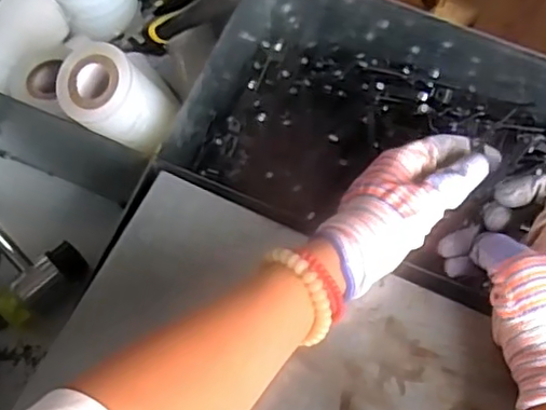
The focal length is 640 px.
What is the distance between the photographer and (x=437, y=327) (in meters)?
0.42

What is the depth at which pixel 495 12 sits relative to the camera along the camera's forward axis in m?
1.28

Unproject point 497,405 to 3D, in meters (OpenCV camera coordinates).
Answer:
(0.143, 0.127, 0.389)

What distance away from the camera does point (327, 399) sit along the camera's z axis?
1.282 feet

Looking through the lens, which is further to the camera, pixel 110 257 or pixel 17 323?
pixel 17 323

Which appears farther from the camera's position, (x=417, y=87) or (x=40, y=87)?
(x=417, y=87)

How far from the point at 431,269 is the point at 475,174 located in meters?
0.07

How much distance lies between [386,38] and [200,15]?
0.16 meters

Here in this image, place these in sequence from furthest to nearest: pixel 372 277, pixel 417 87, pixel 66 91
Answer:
1. pixel 417 87
2. pixel 66 91
3. pixel 372 277

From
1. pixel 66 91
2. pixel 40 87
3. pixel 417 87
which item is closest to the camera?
pixel 66 91

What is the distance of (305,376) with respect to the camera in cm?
40.0

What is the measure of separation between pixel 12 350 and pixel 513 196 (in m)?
0.41

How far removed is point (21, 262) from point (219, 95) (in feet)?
0.74

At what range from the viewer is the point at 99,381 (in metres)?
0.27

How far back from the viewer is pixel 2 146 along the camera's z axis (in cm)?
60.5

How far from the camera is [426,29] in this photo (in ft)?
1.89

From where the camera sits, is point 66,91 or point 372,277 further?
point 66,91

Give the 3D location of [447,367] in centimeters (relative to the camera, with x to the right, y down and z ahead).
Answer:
(11.3, 10.6, 40.2)

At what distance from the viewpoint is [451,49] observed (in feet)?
1.89

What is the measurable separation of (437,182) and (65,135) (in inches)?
14.02

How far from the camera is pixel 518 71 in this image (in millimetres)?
547

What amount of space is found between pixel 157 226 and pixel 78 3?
9.50 inches

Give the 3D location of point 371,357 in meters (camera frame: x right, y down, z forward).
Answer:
(0.065, 0.101, 0.407)
